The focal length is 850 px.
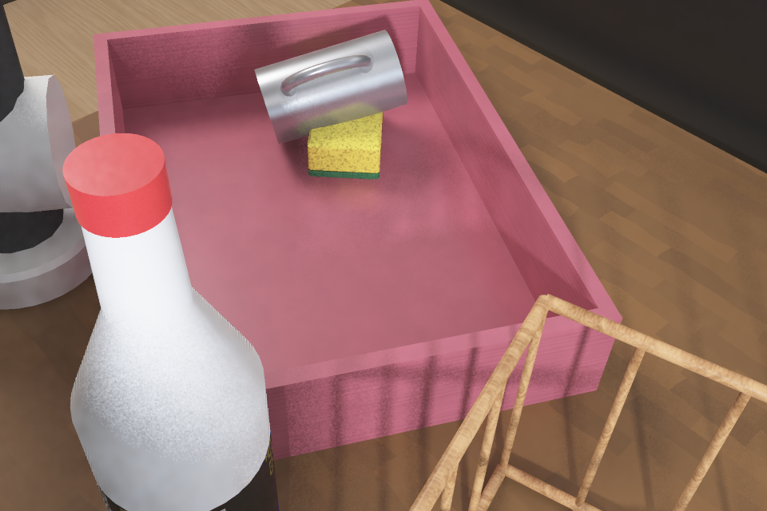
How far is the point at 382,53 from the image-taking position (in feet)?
2.267

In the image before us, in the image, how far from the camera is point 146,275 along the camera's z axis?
0.274 metres

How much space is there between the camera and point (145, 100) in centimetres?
77.3

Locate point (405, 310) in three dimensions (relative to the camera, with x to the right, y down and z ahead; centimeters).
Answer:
(1.6, 4.0, 61.5)

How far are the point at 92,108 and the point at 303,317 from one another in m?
1.393

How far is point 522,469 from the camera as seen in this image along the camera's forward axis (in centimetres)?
53.0

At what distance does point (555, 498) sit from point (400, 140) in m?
0.360

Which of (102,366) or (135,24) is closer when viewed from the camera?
(102,366)

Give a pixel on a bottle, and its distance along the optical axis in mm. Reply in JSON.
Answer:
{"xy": [160, 353], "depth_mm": 296}

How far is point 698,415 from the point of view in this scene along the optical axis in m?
0.563

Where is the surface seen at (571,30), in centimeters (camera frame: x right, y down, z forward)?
(19.4, -23.2, 87.6)

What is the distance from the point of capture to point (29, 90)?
21.54 inches

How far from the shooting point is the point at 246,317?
605mm

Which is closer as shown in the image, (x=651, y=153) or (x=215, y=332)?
(x=215, y=332)

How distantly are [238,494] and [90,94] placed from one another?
168.5 cm

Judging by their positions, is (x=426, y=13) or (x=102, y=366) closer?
(x=102, y=366)

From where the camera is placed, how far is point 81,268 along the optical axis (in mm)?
615

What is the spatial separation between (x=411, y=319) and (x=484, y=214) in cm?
13.0
